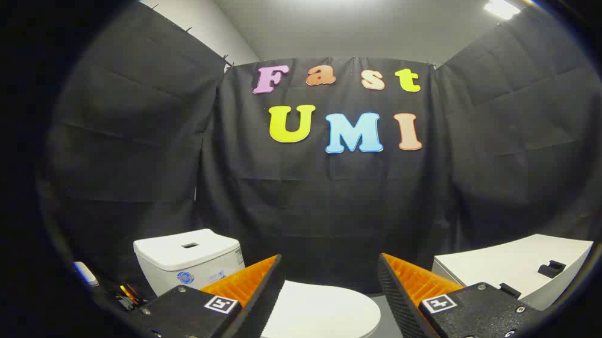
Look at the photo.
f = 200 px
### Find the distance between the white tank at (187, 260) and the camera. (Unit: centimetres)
about 40.2 centimetres

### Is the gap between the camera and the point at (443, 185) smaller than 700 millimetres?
no

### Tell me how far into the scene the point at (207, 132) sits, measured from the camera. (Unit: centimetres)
about 128.5 centimetres

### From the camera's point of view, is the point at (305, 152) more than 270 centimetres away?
no

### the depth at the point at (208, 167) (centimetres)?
about 122.1 centimetres

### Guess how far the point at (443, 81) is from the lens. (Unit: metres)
about 1.048 metres

